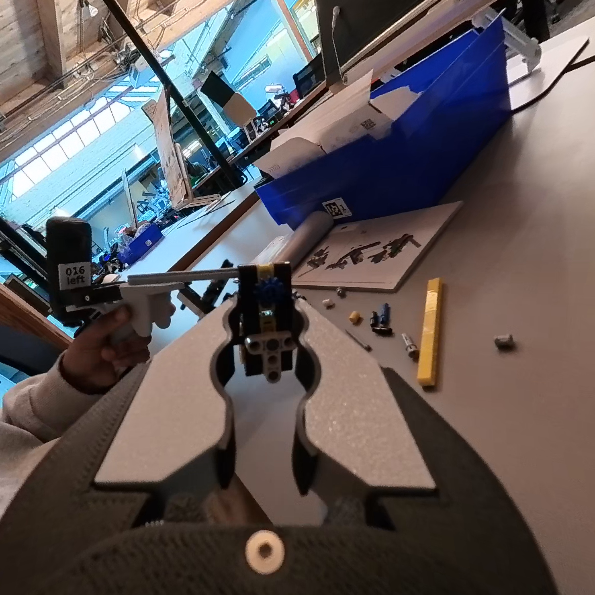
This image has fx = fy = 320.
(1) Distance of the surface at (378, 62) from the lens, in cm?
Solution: Close to 48.9 cm.
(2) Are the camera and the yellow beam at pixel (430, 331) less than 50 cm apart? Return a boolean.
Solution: True
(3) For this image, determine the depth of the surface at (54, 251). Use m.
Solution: It's about 0.338 m away.
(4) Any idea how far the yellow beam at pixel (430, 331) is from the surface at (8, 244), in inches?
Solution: They're about 42.6 in apart.
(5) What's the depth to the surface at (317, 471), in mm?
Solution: Somewhere near 69 mm.
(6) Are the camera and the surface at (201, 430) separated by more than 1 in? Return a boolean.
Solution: True
